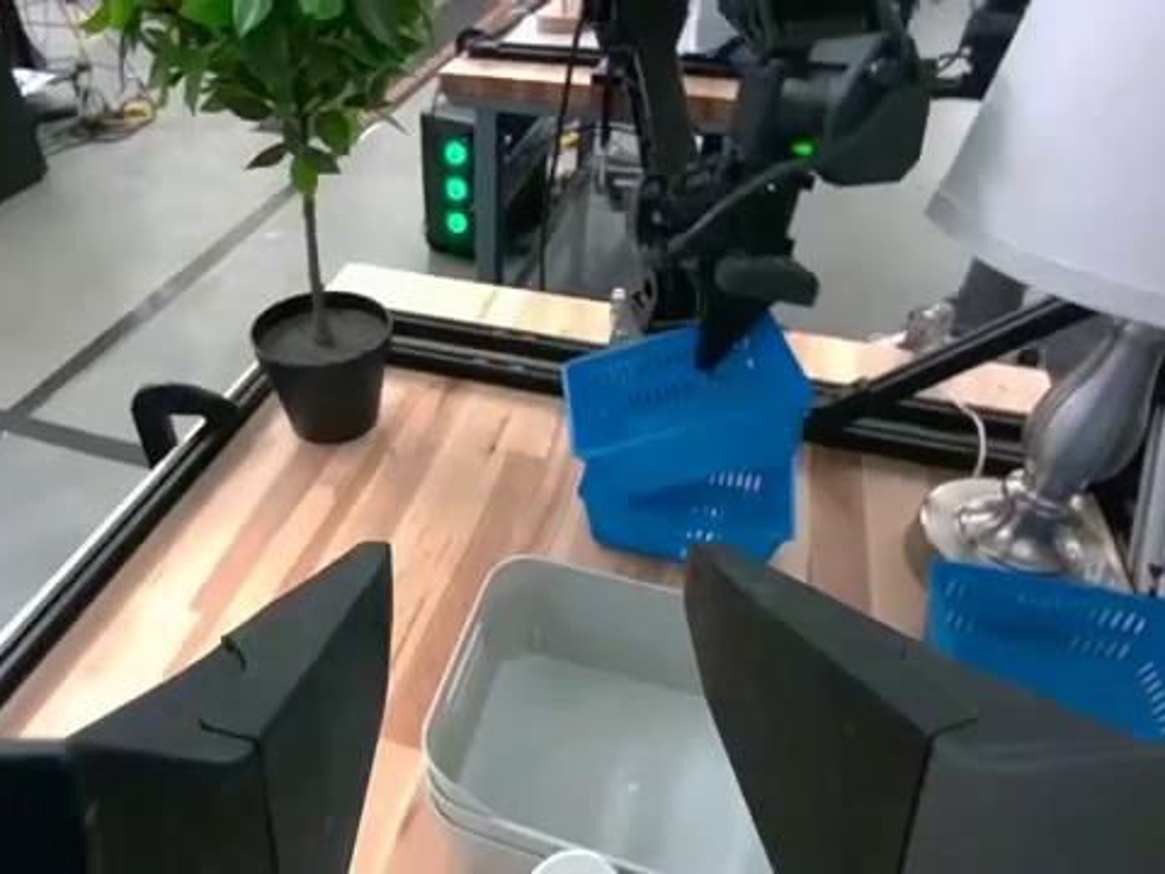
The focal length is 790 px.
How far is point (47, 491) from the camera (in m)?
1.920
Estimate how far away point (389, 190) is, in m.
3.279
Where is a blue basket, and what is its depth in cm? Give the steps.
Position in the image: (707, 438)
Endpoints: (572, 429), (807, 380)
Size in pixels = √((807 - 572)² + (429 - 380)²) = 240 px
Actual size ≈ 15.6 cm
Depth = focal length · actual size / size in pixels = 790 · 15.6 / 240 = 51.4 cm
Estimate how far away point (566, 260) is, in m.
2.589
